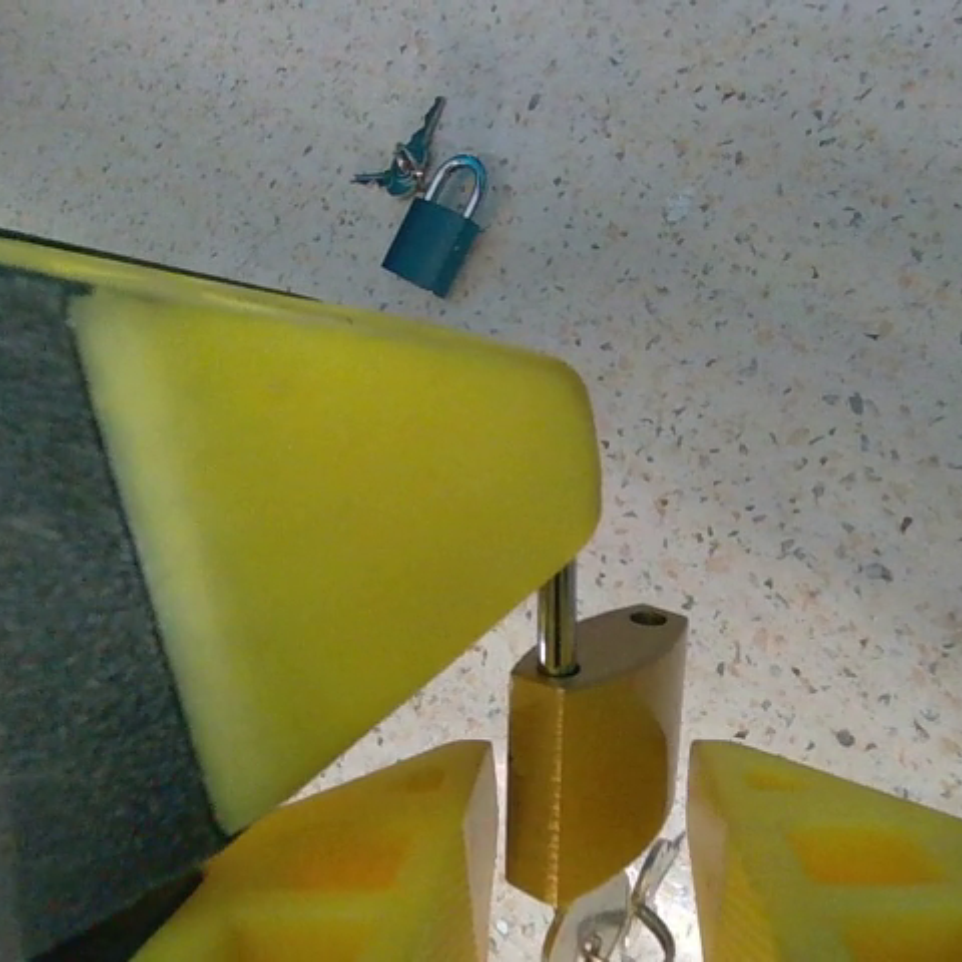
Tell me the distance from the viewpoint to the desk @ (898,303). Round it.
About 18cm.
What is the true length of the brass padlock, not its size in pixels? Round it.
About 3cm.
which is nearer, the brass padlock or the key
The brass padlock.
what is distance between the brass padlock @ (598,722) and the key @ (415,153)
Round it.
About 22cm.
